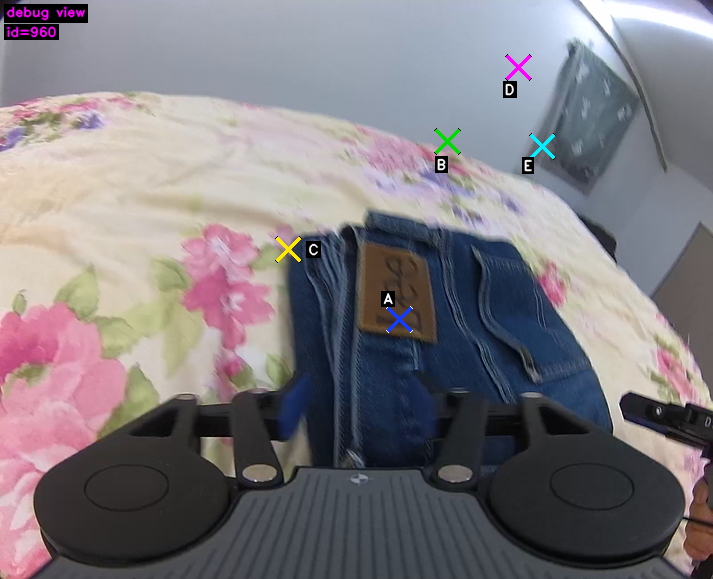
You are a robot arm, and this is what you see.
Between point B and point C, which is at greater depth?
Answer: Probably point B.
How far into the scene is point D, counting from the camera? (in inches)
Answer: 58.7 inches, roughly.
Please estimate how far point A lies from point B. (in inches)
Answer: It comes to 75.1 inches.
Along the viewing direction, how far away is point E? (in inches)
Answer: Roughly 74.0 inches from the viewpoint.
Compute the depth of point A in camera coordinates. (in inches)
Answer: Around 8.4 inches.
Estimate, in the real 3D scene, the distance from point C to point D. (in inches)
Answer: About 81.7 inches, straight-line.
